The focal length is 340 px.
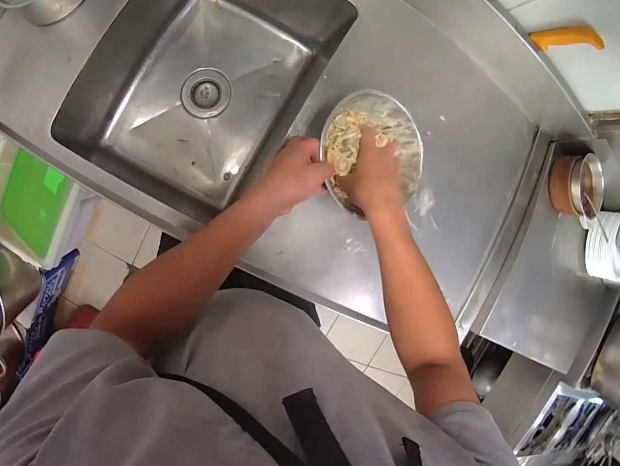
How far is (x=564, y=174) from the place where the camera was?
629 millimetres

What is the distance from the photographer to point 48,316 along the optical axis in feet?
3.73

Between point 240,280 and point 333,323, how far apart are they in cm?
105.0

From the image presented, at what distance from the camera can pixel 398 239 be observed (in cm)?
40.9

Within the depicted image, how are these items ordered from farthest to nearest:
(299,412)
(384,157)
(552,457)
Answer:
(552,457)
(384,157)
(299,412)

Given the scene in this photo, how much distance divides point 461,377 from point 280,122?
2.041 feet

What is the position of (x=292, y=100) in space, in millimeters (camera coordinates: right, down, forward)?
(-41, -297, 723)

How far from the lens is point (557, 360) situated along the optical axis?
916mm

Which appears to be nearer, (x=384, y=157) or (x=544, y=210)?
(x=384, y=157)

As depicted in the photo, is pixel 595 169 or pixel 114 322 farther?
pixel 595 169

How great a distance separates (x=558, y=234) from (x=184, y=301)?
844 mm

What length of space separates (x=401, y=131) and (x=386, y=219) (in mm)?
188

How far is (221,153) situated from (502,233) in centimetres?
66.4

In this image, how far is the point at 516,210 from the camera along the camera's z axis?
67.1 centimetres

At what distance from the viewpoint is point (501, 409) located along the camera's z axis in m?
1.10

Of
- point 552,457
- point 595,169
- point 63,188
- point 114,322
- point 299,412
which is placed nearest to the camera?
point 299,412

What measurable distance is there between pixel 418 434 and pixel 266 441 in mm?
135

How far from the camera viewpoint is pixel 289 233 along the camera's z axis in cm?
55.1

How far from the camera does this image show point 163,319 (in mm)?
332

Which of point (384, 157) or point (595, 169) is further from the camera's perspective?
point (595, 169)

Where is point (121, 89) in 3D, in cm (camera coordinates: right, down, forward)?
(-42.2, -31.1, 62.2)

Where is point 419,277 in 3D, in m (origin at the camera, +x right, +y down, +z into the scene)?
(0.135, 0.056, 0.402)

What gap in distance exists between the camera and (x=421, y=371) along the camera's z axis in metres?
0.39
